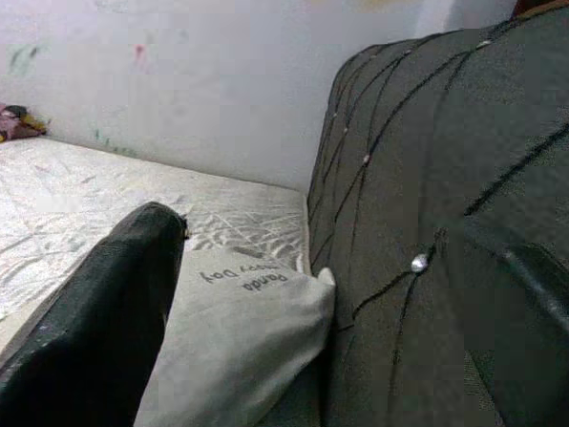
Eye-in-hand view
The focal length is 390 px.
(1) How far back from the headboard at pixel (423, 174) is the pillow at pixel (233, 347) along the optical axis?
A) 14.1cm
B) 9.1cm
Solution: B)
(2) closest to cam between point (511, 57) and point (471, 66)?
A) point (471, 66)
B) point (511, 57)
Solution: B)
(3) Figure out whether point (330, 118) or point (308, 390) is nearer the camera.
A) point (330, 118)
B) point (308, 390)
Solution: B)
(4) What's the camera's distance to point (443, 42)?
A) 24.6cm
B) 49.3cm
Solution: B)
